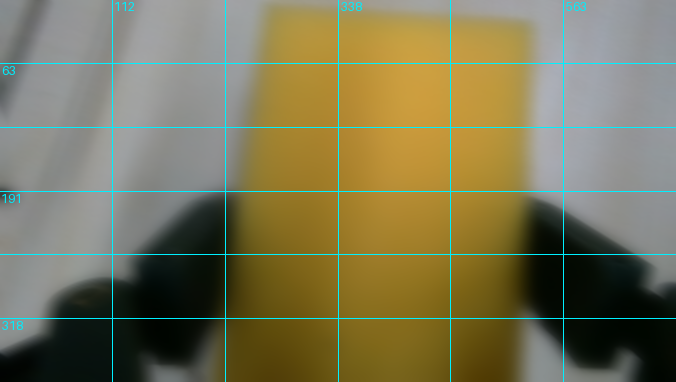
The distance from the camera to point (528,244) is 8.3 cm.
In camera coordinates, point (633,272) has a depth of 6.2 cm.
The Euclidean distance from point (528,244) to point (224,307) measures 7.3 cm.
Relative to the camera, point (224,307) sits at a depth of 7.9 cm.
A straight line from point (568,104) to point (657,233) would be 5.1 cm long.
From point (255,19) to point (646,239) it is 15.4 cm.
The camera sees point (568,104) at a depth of 11.9 cm.
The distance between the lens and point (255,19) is 12.8 cm.
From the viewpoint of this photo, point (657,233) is 11.2 cm away.
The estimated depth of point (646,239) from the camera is 11.2 cm.
